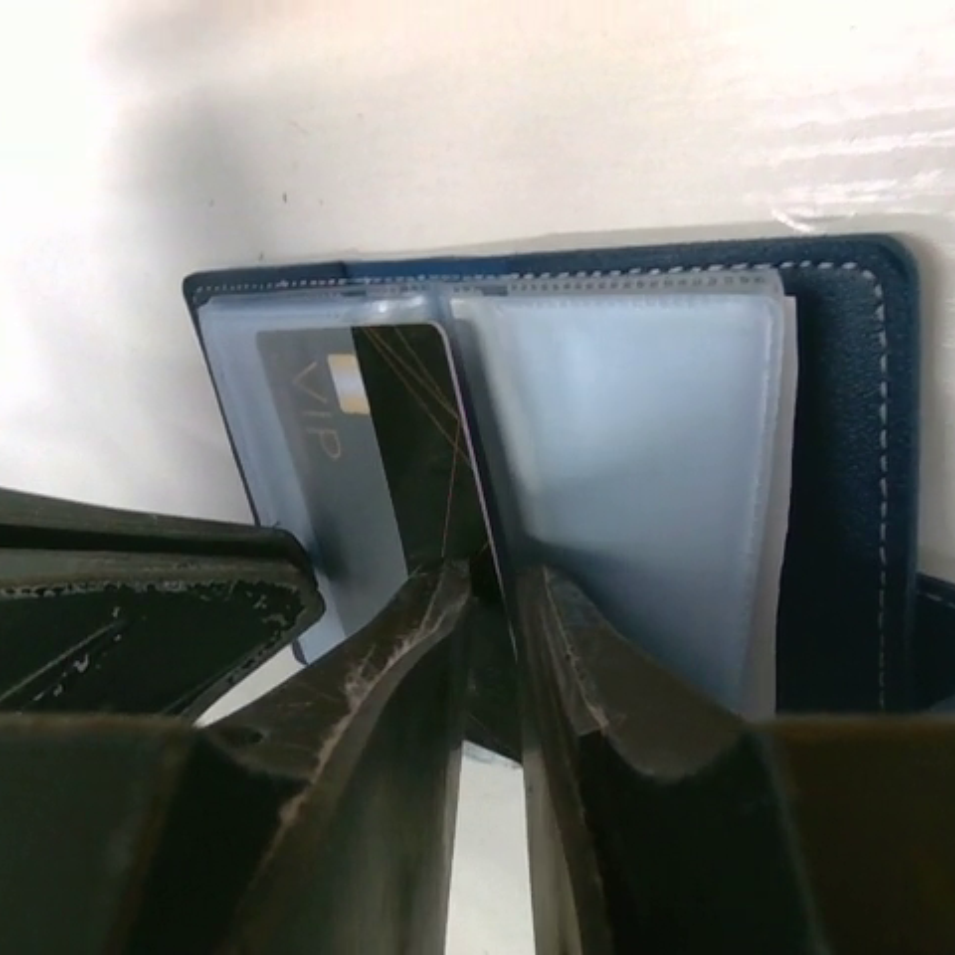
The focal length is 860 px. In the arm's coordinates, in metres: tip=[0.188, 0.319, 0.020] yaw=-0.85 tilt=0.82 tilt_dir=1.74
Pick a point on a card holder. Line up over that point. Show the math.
Card holder: at (892, 641)
Going straight down, the gripper lands at: (494, 579)
Error right in the image ≈ 0.063 m
Error up in the image ≈ 0.018 m, ignoring height (the point only appears below the landing spot because of the viewpoint)
Image right, in the arm's axes = (cos(yaw), sin(yaw)) = (cos(-0.85), sin(-0.85)) = (0.660, -0.751)
Image up, in the arm's axes = (-sin(yaw), cos(yaw)) = (0.751, 0.660)
Move = error right · image right + error up · image up = 0.063 · (0.660, -0.751) + 0.018 · (0.751, 0.660) = (0.055, -0.035) m
New position = tip + move = (0.188, 0.319) + (0.055, -0.035) = (0.243, 0.284) m
Length of the move = √(0.055² + (-0.035)²) = 0.065 m
Already lined up (within 0.02 m)? 0.065 ≥ 0.02, so no
